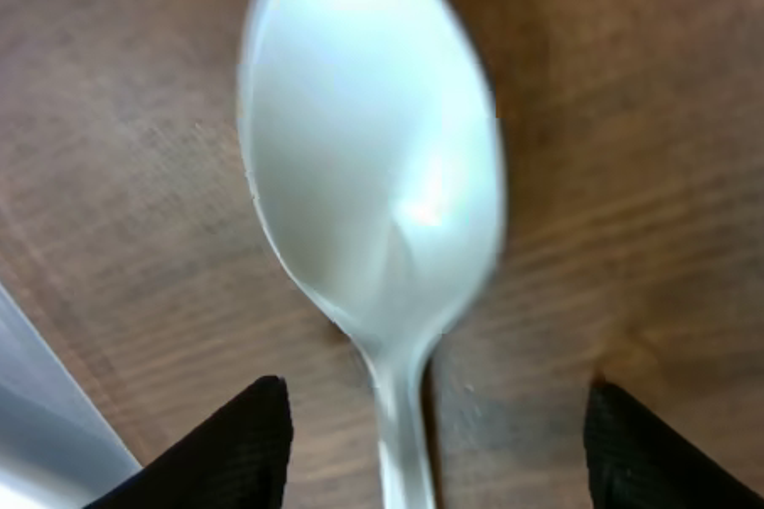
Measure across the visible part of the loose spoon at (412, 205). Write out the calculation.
Physical size ≈ 3.8 cm
Opposite edges: (265, 234), (504, 188)
Apparent size = √((504 - 265)² + (234 - 188)²) = 243 px
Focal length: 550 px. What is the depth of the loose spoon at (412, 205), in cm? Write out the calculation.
Distance = focal length × physical size / apparent size = 550 × 3.8 / 243 = 8.6 cm
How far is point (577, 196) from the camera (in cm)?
8.6
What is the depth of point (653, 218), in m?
0.085
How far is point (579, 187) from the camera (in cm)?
8.6
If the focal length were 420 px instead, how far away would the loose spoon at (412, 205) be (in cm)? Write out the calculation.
Distance = focal length × physical size / apparent size = 420 × 3.8 / 243 = 6.6 cm
